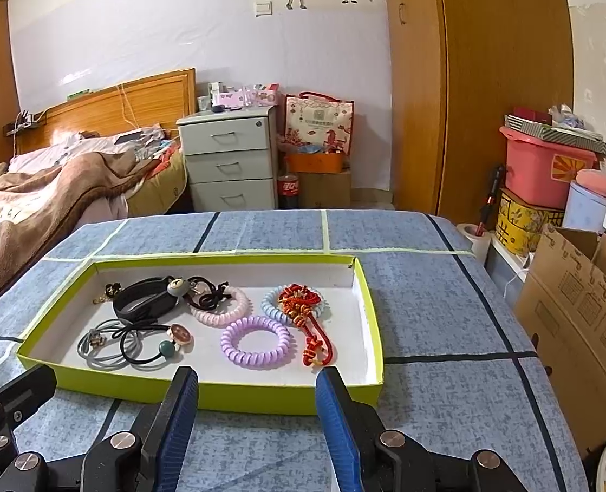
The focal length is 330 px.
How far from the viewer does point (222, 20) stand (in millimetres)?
1507

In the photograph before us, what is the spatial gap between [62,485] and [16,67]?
2868mm

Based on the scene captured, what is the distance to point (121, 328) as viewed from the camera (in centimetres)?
24.5

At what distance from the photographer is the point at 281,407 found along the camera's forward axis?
18.6 cm

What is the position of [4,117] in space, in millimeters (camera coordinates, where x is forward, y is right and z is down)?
(1519, -2023, -1040)

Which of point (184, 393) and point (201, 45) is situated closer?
point (184, 393)

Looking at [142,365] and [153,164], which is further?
[153,164]

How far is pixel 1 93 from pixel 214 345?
8.699 ft

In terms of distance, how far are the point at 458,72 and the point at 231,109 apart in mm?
1061

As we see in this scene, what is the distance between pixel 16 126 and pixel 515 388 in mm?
2666

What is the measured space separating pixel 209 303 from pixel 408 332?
0.172 metres

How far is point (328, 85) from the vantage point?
166.2 cm

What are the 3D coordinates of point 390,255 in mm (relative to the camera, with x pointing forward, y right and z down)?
(372, 100, 9)

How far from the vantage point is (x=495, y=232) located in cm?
104.0

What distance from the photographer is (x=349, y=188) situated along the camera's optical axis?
171.4 cm

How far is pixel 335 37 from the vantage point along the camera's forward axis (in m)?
1.540

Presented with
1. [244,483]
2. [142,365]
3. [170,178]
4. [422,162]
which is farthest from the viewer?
[170,178]

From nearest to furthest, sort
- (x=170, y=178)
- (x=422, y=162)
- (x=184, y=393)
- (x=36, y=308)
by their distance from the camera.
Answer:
(x=184, y=393)
(x=36, y=308)
(x=422, y=162)
(x=170, y=178)

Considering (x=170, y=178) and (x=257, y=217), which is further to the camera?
(x=170, y=178)

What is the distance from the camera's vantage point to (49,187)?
1.037m

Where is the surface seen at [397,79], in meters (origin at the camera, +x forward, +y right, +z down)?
(1.466, 0.486, -0.832)

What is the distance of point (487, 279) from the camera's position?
13.04 inches

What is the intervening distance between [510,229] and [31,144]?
2.721 metres
